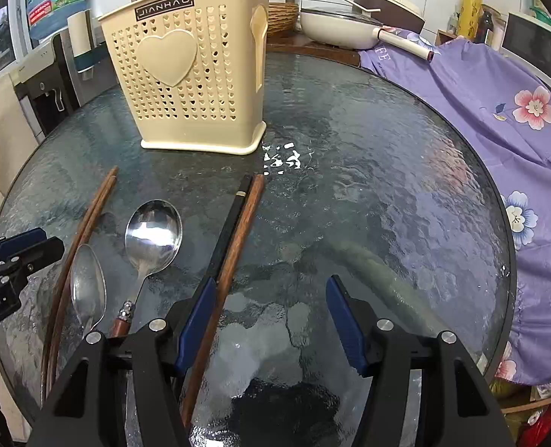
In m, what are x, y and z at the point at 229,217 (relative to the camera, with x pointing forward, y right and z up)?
(0.160, -0.032, 0.004)

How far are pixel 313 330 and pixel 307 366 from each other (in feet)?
0.072

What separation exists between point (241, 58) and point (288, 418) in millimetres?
226

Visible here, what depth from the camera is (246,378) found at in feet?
0.339

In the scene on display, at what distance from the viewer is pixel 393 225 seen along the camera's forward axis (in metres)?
0.165

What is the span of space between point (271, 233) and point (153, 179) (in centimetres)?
12.3

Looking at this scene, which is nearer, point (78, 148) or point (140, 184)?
point (140, 184)

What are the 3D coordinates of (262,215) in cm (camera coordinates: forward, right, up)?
(16.8, -0.9, 0.6)

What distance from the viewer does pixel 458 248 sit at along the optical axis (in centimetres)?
15.3

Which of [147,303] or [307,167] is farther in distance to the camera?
[307,167]

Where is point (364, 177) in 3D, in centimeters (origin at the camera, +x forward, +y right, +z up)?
(19.6, 8.0, 4.1)

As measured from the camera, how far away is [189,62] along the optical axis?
13.5cm

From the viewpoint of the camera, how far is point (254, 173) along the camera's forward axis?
7.66 inches

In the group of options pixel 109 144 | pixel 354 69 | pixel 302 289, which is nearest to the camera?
pixel 302 289

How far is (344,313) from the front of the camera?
0.084 metres

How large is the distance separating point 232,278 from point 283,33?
856mm

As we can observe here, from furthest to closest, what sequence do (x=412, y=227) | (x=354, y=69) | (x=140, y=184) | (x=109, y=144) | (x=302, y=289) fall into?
(x=354, y=69) → (x=109, y=144) → (x=140, y=184) → (x=412, y=227) → (x=302, y=289)

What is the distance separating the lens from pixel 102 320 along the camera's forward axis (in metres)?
0.113

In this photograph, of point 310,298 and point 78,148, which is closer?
point 310,298

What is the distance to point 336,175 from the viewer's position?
0.196 m

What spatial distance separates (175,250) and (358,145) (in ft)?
0.665

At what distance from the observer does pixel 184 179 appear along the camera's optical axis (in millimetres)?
189

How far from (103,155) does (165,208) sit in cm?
17.2
